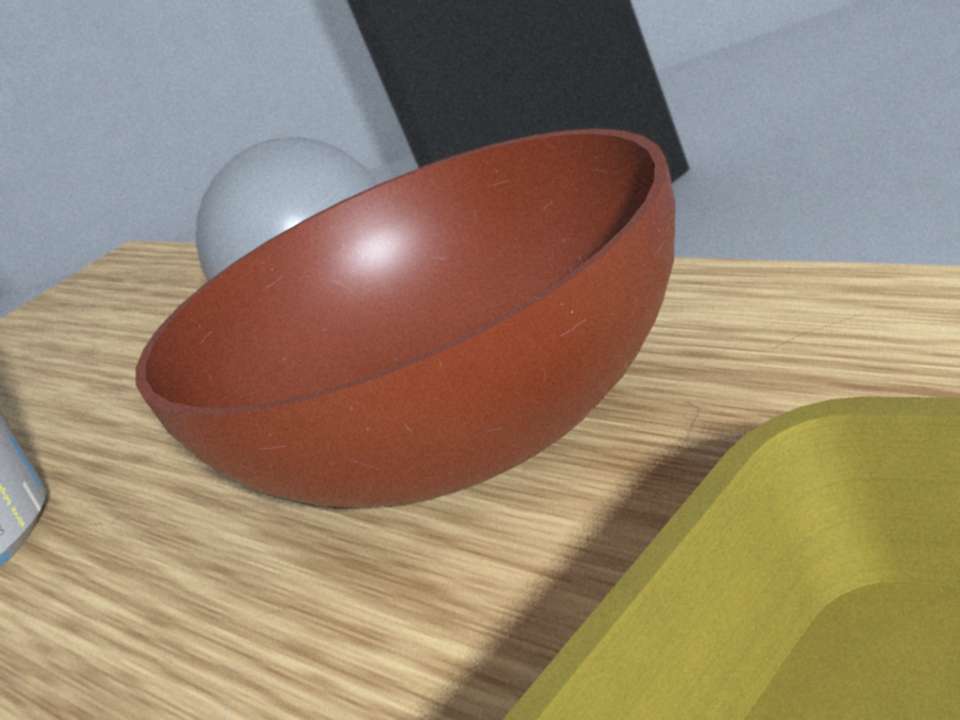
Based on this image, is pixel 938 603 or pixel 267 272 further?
pixel 267 272

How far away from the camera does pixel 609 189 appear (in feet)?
1.378

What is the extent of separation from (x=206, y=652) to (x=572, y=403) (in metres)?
0.105

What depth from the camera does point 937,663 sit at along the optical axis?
9.99 inches

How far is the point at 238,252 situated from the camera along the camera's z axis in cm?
48.6

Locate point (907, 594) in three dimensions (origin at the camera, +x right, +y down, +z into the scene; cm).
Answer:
(7.7, 4.2, 27.3)

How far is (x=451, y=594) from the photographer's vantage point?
1.110ft

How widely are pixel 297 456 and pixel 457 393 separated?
0.041 meters

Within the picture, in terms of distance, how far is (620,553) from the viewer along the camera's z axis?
0.327 m

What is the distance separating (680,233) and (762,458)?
6.499ft

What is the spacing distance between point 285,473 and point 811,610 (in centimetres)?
12.8

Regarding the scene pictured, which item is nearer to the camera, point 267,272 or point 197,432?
point 197,432

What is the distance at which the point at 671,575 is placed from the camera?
245 mm

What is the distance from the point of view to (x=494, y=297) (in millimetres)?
448

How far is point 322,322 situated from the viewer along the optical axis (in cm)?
45.0

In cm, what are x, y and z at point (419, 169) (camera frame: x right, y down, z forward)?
(-1.8, -5.7, 45.3)

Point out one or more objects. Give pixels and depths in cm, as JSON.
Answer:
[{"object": "bowl", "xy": [416, 299], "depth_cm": 45.5}]

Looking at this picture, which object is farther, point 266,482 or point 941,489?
point 266,482
